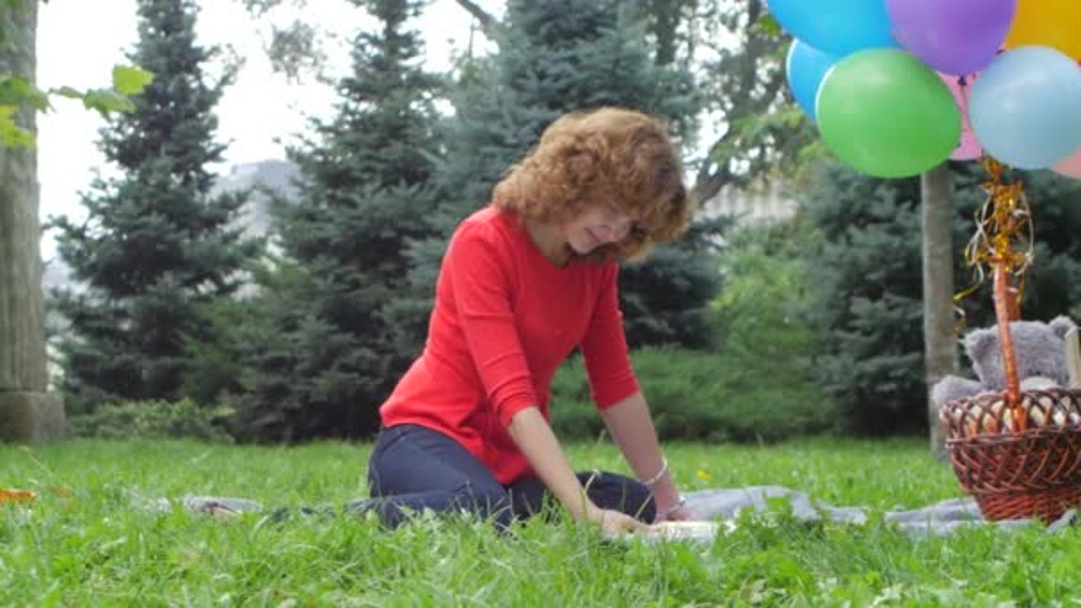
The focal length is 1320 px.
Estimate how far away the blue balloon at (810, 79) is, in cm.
406.6
